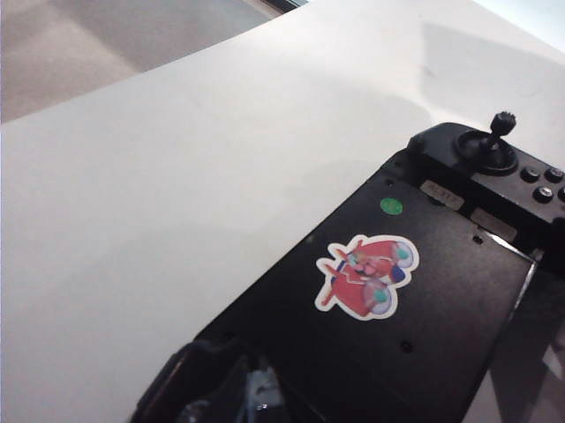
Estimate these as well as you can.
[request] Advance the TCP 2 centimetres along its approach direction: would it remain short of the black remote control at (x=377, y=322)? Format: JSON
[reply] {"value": true}
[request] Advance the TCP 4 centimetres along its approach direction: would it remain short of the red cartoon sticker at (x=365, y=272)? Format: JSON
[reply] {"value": true}
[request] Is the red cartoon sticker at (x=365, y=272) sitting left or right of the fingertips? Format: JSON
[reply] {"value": "right"}
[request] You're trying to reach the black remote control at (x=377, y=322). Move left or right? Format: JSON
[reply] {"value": "right"}
